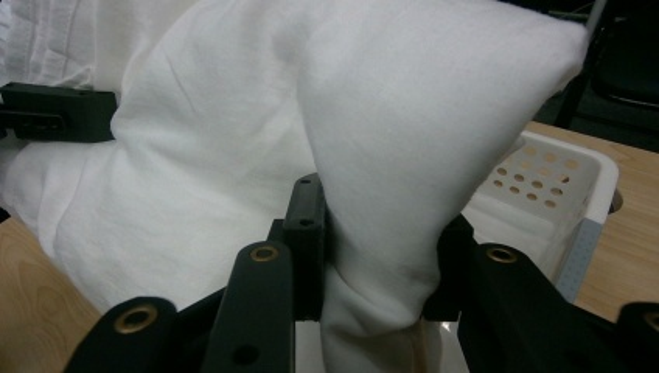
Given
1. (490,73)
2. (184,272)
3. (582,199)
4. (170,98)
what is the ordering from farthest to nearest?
(582,199)
(170,98)
(184,272)
(490,73)

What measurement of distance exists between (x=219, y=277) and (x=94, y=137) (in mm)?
103

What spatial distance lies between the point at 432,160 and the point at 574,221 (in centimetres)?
23.1

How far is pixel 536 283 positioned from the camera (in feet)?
0.204

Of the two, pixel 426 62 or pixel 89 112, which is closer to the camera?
pixel 426 62

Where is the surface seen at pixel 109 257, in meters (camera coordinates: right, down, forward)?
(-0.084, 0.027, 0.128)

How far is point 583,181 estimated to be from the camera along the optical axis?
10.22 inches

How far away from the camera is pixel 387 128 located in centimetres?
7.2

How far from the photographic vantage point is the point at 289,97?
0.371ft

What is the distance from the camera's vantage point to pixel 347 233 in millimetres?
83

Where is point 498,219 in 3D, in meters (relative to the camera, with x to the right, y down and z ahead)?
(0.158, 0.032, 0.314)

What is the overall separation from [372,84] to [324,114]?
0.054 ft

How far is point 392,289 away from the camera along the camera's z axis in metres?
0.080

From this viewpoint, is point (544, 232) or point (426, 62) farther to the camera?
point (544, 232)

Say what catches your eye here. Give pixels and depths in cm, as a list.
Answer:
- basket [544, 193]: 29.3 cm

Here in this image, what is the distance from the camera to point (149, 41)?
16.0cm

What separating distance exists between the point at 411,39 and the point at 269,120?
0.060 m

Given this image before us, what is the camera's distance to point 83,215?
0.484 feet
